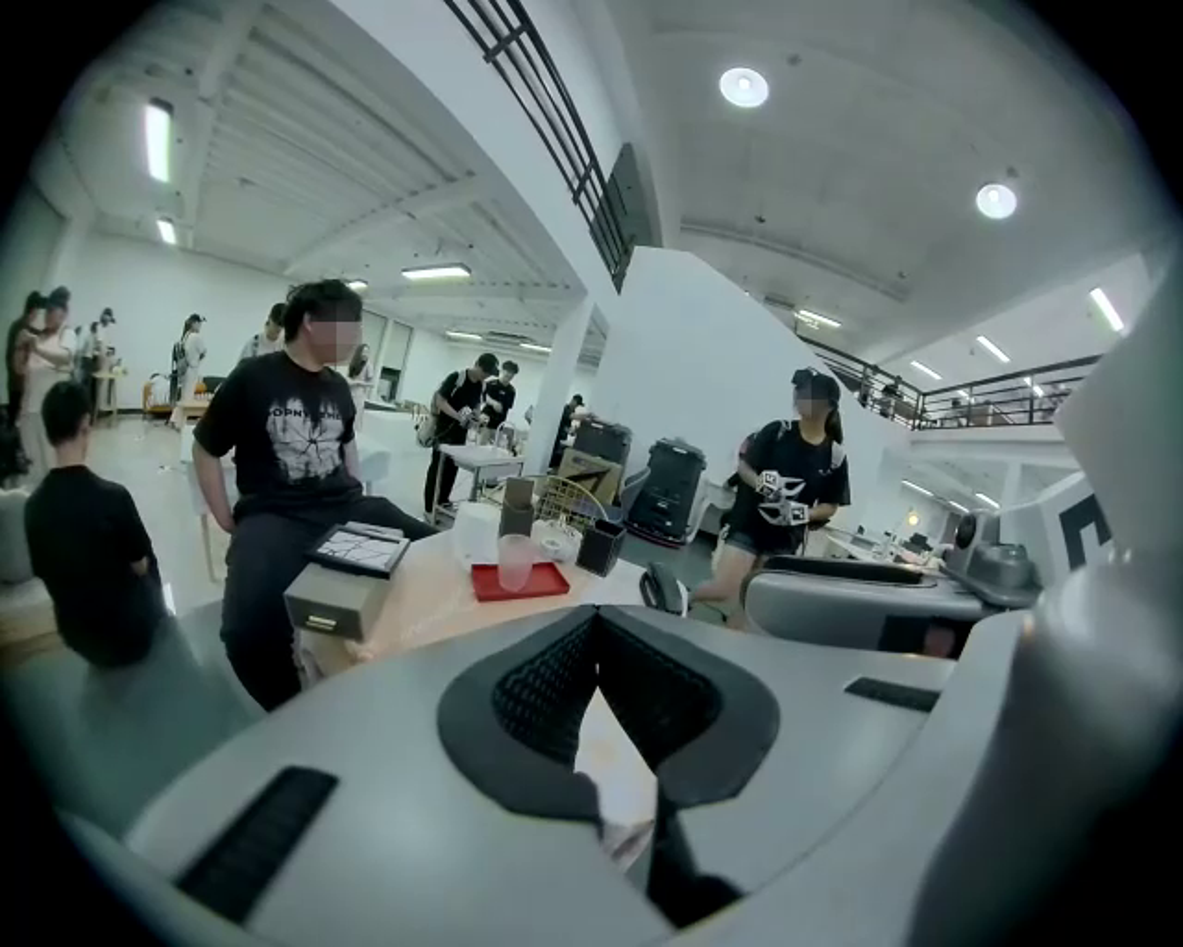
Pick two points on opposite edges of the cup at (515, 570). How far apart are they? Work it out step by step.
Real size ≈ 11.2 cm
Edge pixels: (515, 535), (515, 590)
Size in the image = 590 − 535 = 55 px
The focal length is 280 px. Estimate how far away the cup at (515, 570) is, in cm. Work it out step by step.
Distance from the camera = focal length × real size ÷ size in the image = 280 × 11.2 ÷ 55 = 57.0 cm
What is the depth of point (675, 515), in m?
2.748
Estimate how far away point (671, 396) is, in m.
3.230
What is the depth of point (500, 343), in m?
5.087
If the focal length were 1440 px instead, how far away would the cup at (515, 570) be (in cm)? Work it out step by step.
Distance from the camera = focal length × real size ÷ size in the image = 1440 × 11.2 ÷ 55 = 293.2 cm
